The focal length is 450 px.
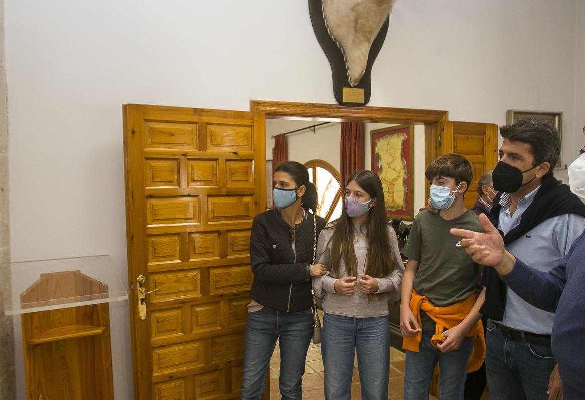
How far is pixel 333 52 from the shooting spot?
3.25m

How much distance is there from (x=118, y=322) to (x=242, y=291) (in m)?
0.83

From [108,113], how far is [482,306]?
2.39 m

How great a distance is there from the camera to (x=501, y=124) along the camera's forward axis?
12.5 ft

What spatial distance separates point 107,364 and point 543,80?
13.2 feet

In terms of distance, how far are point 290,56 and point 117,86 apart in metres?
1.19

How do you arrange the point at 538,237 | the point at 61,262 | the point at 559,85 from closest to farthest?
the point at 538,237 < the point at 61,262 < the point at 559,85

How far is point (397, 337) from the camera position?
467 cm

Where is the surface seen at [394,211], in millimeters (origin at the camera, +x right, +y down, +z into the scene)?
(1295, 156, 5699)

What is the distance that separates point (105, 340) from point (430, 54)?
3.10 meters

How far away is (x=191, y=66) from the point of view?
2961 mm

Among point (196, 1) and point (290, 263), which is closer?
point (290, 263)

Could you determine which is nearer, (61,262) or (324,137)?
(61,262)

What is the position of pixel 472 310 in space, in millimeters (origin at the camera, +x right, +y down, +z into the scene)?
(826, 511, 2050)

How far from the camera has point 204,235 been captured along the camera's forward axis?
2.78m

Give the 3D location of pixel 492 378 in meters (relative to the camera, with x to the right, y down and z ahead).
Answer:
(0.91, 0.81, 2.02)

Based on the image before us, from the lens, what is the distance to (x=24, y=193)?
104 inches

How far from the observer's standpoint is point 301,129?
361 inches

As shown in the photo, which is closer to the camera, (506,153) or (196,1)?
(506,153)

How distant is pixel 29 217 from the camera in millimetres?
2660

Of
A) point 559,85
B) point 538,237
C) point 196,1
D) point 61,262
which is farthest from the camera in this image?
point 559,85

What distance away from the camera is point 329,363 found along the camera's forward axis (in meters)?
2.33

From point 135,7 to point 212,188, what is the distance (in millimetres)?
1239
